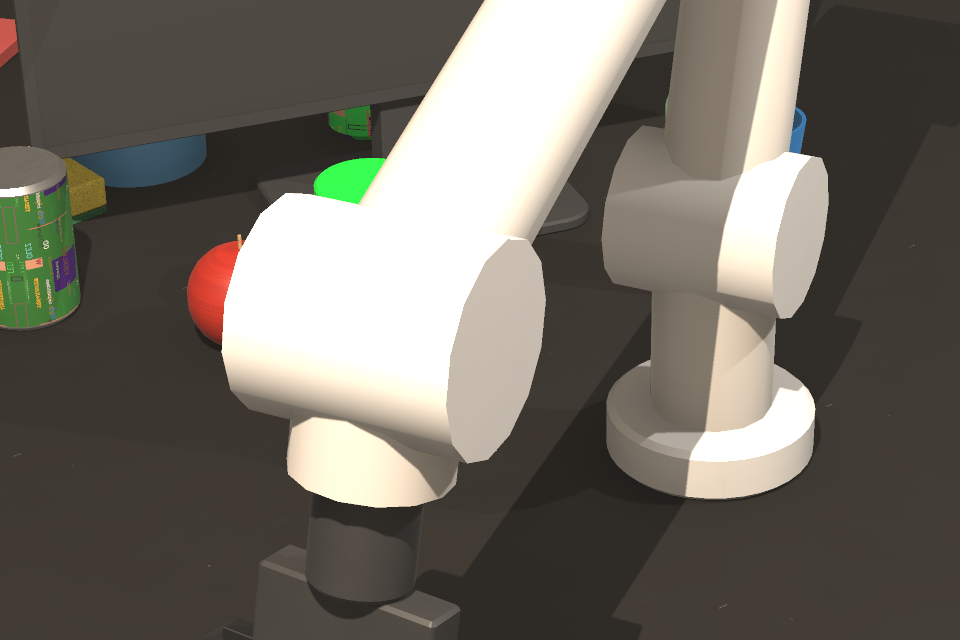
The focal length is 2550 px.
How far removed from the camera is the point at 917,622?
145.8 cm

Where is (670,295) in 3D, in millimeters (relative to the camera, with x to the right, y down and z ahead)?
(115, -15, 1540)

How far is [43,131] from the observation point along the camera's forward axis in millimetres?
1781

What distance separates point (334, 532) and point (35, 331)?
27.07 inches

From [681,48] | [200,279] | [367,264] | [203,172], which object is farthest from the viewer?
[203,172]

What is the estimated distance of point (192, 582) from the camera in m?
1.504

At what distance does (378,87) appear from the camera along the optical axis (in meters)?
1.860

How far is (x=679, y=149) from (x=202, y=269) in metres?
0.373

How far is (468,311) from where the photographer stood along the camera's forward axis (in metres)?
1.060

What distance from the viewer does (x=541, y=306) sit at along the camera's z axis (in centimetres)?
113.4

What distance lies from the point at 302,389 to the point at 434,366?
2.70 inches

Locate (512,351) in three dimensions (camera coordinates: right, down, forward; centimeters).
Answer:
(1.4, 1.4, 111.3)

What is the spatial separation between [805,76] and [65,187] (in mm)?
675

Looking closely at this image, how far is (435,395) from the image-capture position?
3.475 feet

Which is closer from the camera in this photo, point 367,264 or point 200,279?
point 367,264

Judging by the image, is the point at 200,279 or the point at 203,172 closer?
the point at 200,279

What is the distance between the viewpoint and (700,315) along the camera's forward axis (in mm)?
1534

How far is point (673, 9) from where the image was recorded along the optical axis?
1920 millimetres

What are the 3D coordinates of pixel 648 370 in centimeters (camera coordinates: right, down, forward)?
(10.8, 3.2, 163.8)

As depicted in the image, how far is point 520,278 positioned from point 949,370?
2.185 ft

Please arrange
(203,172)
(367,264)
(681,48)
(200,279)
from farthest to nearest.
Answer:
(203,172) → (200,279) → (681,48) → (367,264)

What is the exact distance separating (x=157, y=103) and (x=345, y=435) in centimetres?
75.4

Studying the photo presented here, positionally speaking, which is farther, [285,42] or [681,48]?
[285,42]
